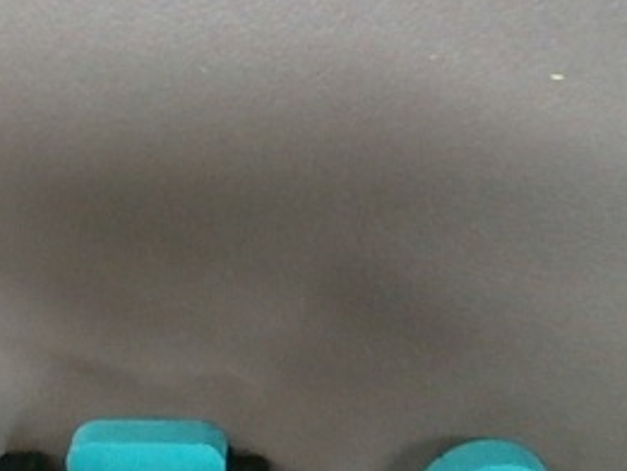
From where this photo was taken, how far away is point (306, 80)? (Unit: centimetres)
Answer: 14.2 centimeters
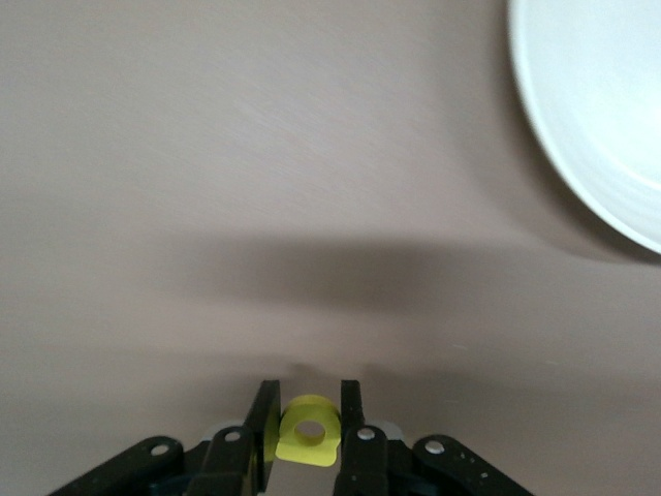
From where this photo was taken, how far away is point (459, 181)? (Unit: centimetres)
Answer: 17.7 centimeters
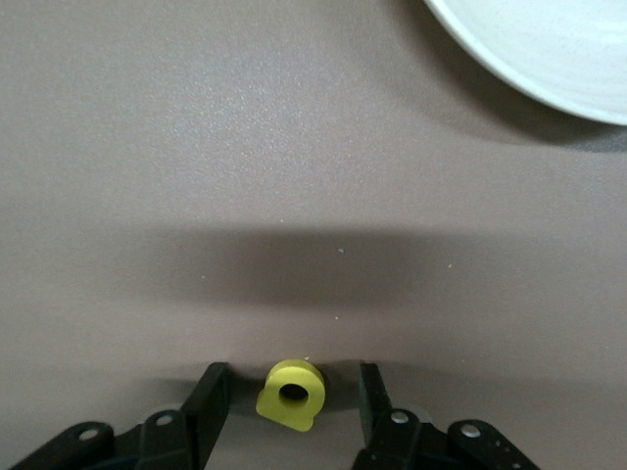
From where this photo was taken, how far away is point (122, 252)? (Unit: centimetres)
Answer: 14.7 centimeters
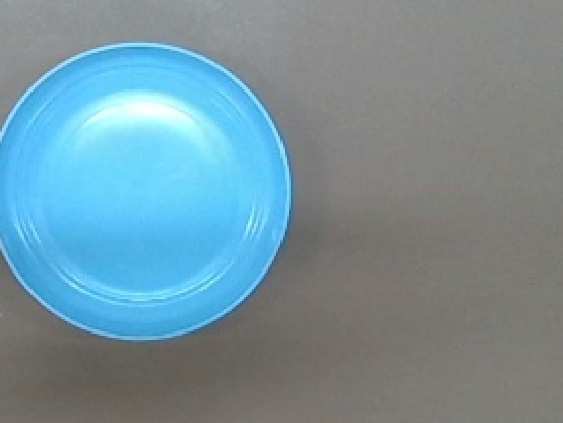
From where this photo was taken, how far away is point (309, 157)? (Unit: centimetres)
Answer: 54.8 centimeters
